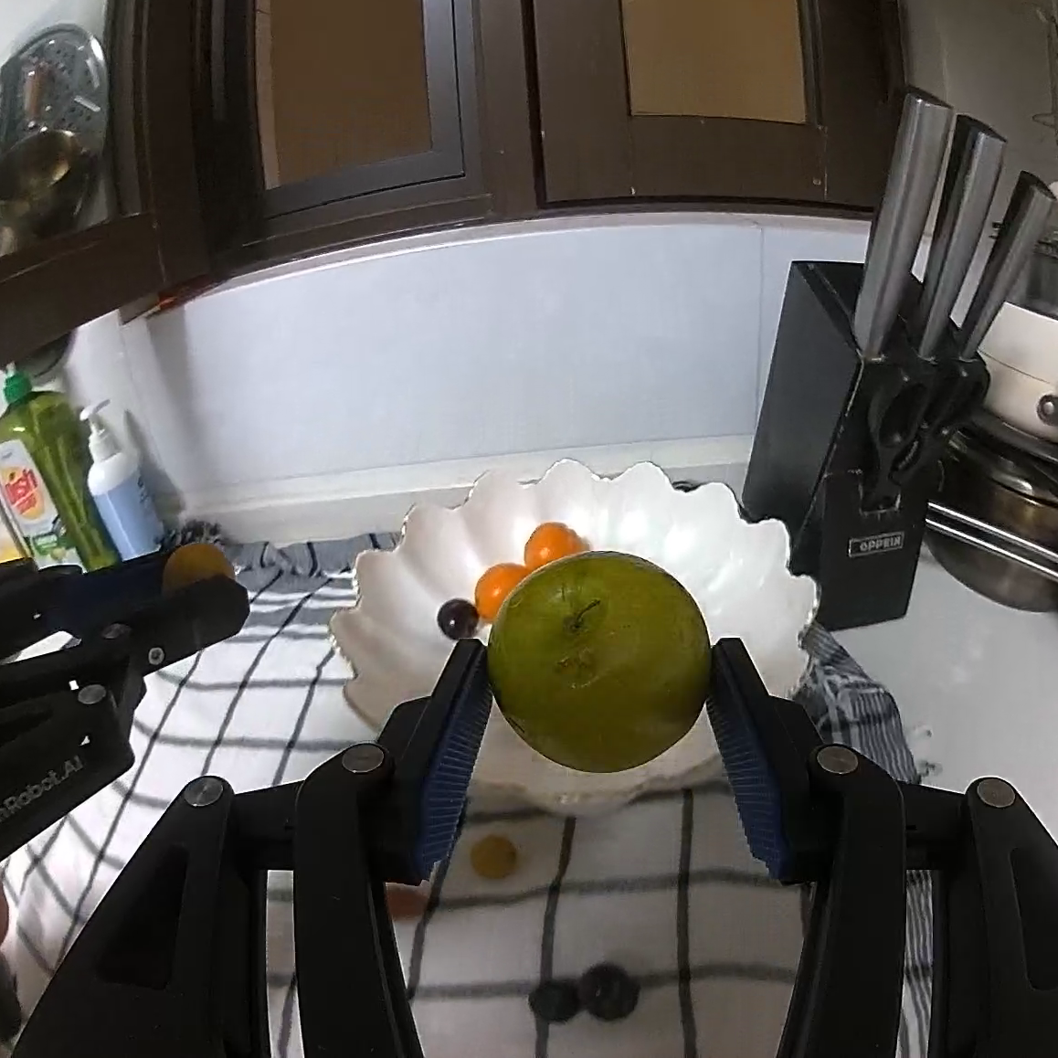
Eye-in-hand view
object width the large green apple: 4.4 cm
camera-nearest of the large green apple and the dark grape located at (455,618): the large green apple
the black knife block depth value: 31.4 cm
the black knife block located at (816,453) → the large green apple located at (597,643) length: 25.4 cm
